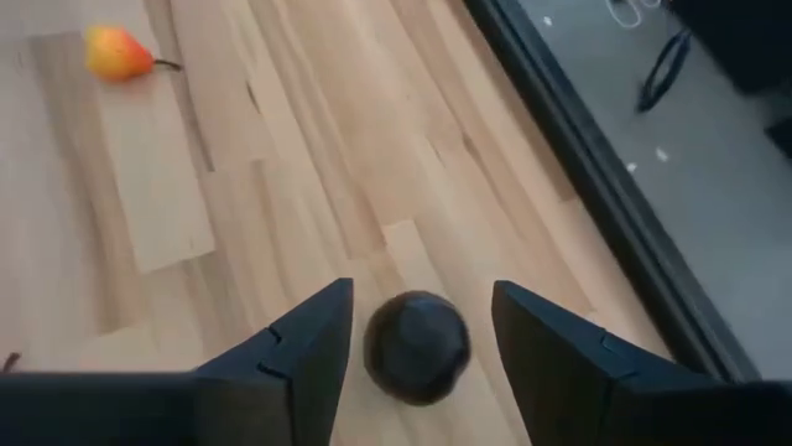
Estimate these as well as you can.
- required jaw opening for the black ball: 2 inches
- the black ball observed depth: 8 inches
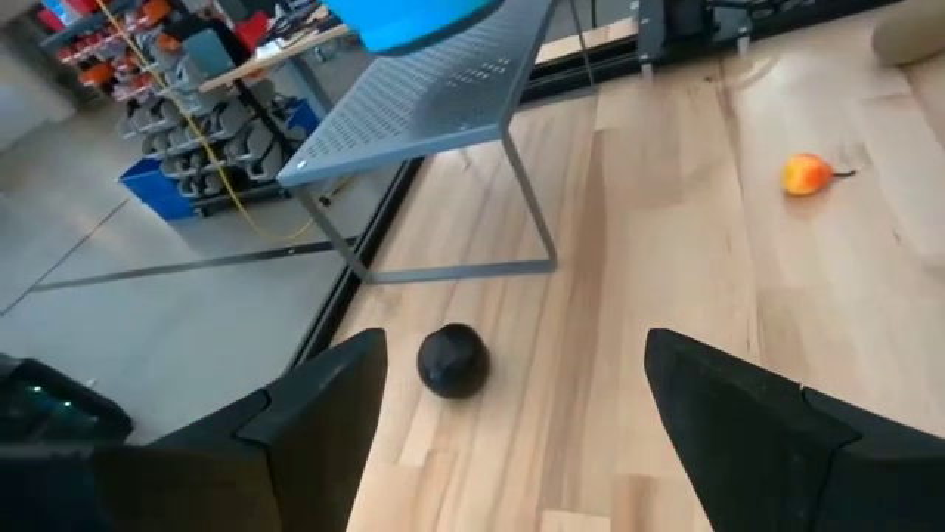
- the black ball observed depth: 14 inches
